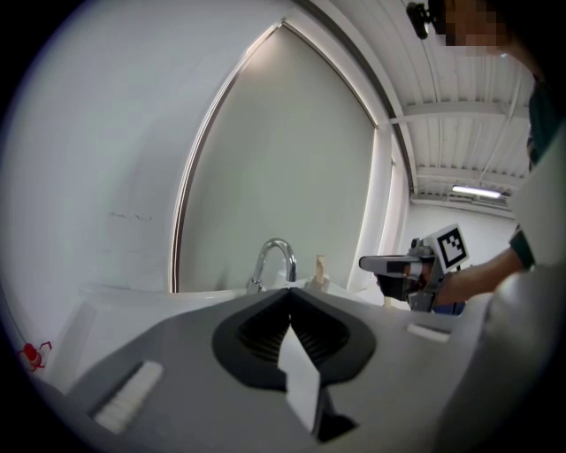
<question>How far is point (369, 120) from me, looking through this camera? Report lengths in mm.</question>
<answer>1217 mm</answer>
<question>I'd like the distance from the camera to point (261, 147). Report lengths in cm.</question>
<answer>53.2 cm</answer>
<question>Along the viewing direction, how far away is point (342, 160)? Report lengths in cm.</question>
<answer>92.4 cm</answer>
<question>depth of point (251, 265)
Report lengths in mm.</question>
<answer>593 mm</answer>
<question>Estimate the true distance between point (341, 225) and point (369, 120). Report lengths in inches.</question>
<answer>55.7 in</answer>
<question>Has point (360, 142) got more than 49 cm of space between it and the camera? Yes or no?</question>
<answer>yes</answer>
